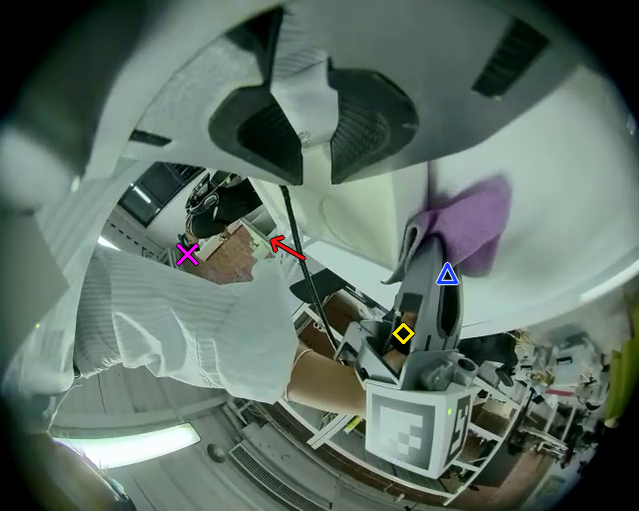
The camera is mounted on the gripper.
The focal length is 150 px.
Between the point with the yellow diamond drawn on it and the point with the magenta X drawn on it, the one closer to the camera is the point with the yellow diamond drawn on it.
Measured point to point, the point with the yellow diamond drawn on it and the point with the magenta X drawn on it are 4.89 metres apart.
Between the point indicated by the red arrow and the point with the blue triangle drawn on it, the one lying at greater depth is the point indicated by the red arrow.
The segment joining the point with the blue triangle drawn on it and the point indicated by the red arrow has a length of 2.21 metres.
